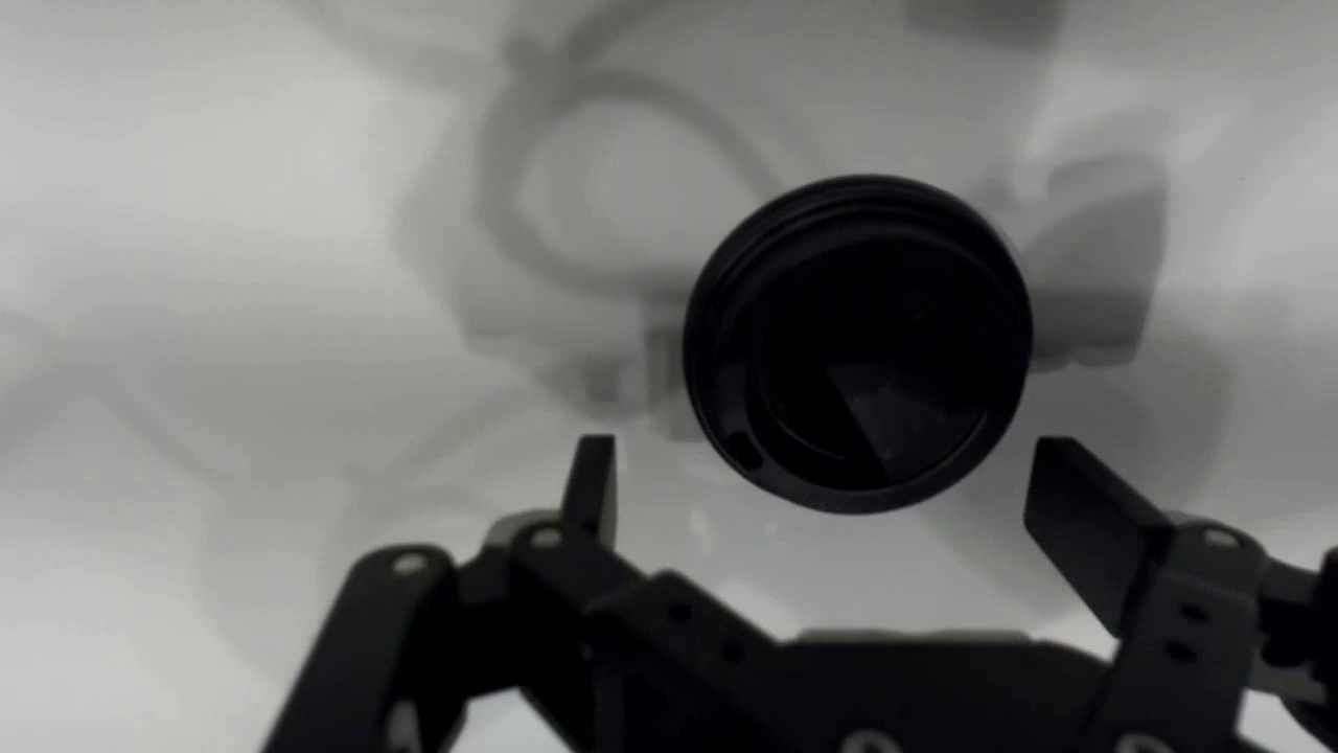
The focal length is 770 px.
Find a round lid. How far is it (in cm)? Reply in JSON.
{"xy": [857, 345], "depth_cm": 15.4}
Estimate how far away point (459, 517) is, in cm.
19.4
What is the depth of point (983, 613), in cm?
20.4
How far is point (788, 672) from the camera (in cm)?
8.0
